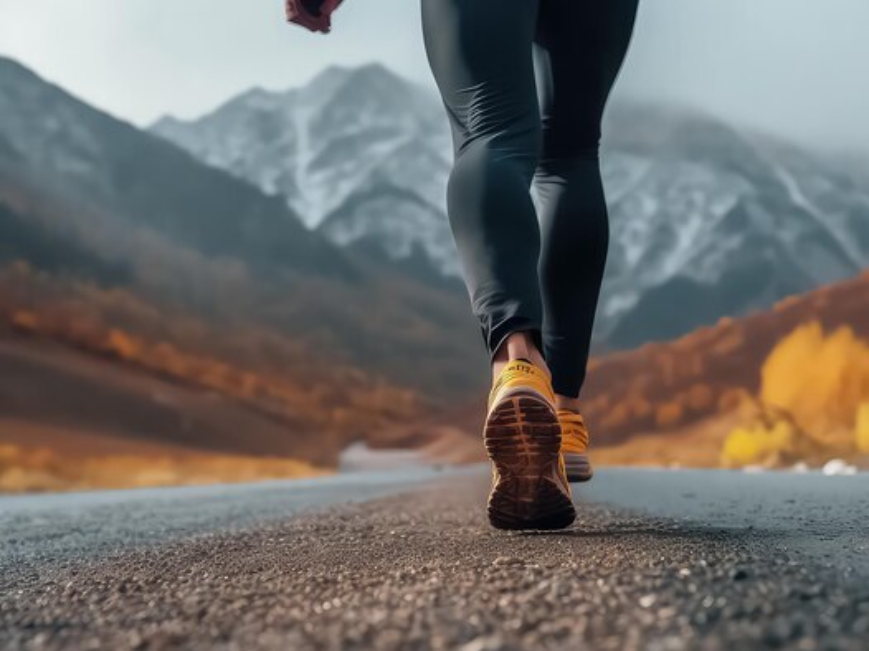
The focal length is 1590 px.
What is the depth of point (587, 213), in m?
2.468
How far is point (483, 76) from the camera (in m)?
2.149
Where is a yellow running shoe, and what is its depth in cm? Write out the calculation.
Pixel: (526, 451)
Opposite edges: (517, 359), (534, 527)
Apparent size = √((534 − 517)² + (527 − 359)²) = 169 px
Real size ≈ 21.0 cm
Depth = focal length × real size ÷ apparent size = 1590 × 21.0 ÷ 169 = 197.6 cm
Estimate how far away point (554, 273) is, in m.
2.471
